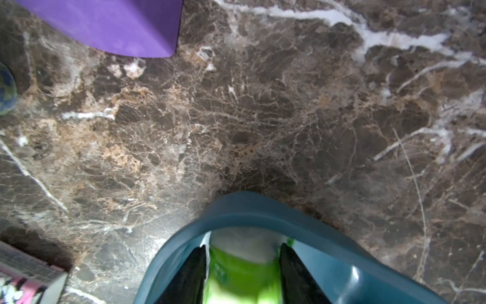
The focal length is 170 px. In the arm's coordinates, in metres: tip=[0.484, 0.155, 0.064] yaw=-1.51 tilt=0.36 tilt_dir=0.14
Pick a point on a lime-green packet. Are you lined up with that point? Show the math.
Lime-green packet: at (242, 273)
Spot straight below the gripper: (241, 252)
Offset right in the picture ≈ 0.001 m
Offset up in the picture ≈ 0.002 m
Picture right, in the arm's axes = (cos(yaw), sin(yaw)) = (cos(-1.51), sin(-1.51)) = (0.061, -0.998)
Picture up, in the arm's axes = (-sin(yaw), cos(yaw)) = (0.998, 0.061)
Move = offset right * picture right + offset up * picture up = 0.001 * (0.061, -0.998) + 0.002 * (0.998, 0.061) = (0.002, -0.001) m
Goal = tip + move = (0.484, 0.155) + (0.002, -0.001) = (0.486, 0.154) m
Distance to move = sqrt(0.002^2 + (-0.001)^2) = 0.002 m
Lined up (within 0.02 m)? 0.002 < 0.02, so yes
